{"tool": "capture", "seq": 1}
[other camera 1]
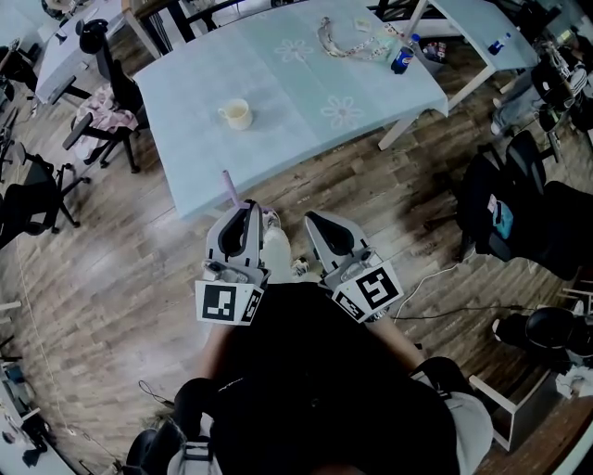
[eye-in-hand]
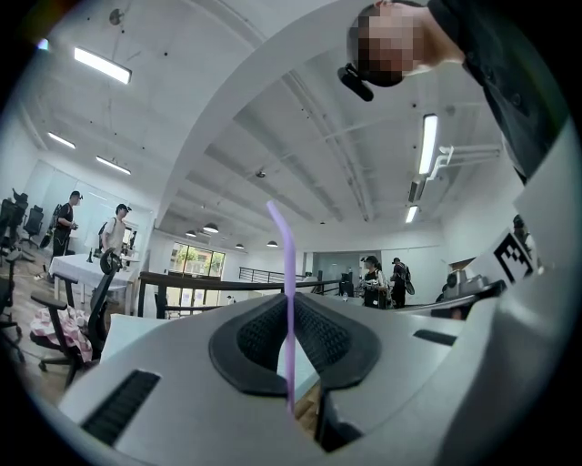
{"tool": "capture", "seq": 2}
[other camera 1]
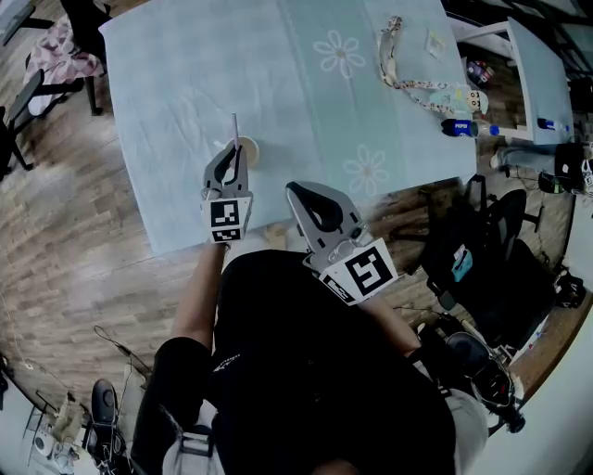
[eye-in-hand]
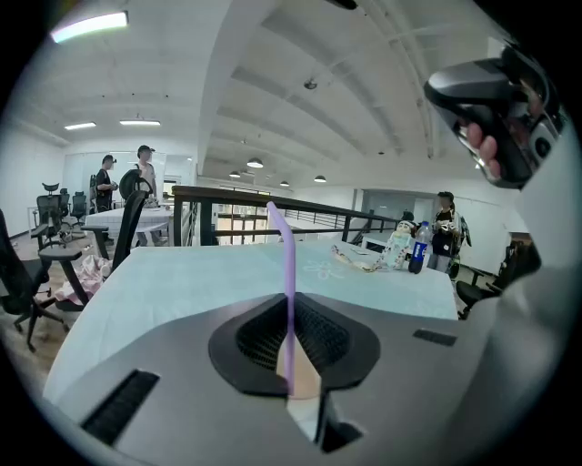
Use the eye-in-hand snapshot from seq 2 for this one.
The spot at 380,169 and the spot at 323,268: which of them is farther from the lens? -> the spot at 380,169
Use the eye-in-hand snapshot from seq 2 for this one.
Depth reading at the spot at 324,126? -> 374 centimeters
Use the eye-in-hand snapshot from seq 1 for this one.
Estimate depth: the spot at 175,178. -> 152 centimeters
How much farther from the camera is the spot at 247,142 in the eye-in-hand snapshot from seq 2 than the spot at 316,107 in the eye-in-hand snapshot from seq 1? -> 325 centimeters
